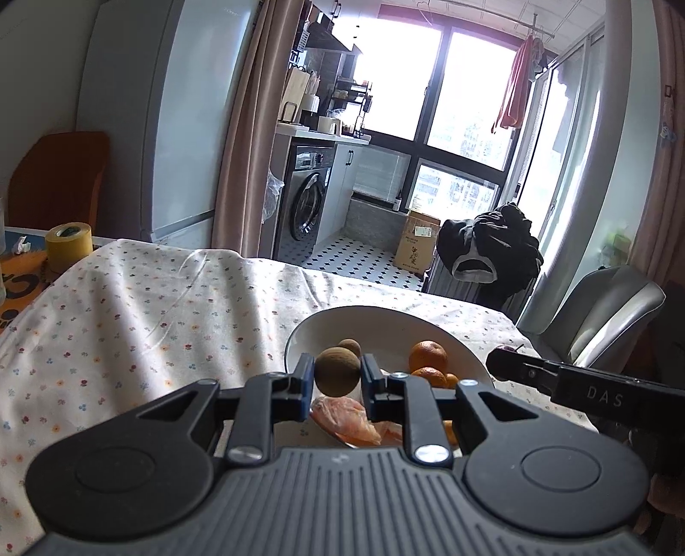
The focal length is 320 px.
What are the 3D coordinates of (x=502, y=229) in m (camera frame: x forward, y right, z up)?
(1.099, 0.632, 0.213)

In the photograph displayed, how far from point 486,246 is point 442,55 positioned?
2058 mm

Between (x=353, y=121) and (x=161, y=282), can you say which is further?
(x=353, y=121)

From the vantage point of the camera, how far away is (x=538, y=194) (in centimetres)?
165.6

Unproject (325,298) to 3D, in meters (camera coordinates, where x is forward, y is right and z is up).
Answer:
(0.440, -0.018, -0.019)

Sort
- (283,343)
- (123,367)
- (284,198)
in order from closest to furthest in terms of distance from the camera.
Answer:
(123,367), (283,343), (284,198)

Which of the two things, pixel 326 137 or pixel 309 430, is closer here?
pixel 309 430

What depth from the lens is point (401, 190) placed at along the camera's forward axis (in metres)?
2.743

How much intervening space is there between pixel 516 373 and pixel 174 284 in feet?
1.288

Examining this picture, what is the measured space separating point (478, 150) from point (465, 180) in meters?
0.303

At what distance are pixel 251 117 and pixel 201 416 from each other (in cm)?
118.9

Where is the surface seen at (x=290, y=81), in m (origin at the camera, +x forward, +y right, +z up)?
(1.381, -0.245, 1.046)

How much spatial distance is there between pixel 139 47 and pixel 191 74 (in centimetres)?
21.3

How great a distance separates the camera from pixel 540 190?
1.644 meters

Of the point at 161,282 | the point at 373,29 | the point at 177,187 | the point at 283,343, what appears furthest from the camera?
the point at 373,29

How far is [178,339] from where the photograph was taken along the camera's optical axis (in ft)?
0.976

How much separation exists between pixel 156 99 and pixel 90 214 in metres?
0.382

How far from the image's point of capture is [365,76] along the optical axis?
7.978ft

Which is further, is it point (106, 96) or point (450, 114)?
point (450, 114)

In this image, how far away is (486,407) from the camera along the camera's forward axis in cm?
7.5

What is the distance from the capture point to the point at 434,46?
2090 millimetres

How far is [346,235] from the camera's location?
2.890 metres

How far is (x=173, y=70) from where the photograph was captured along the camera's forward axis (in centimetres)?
65.5
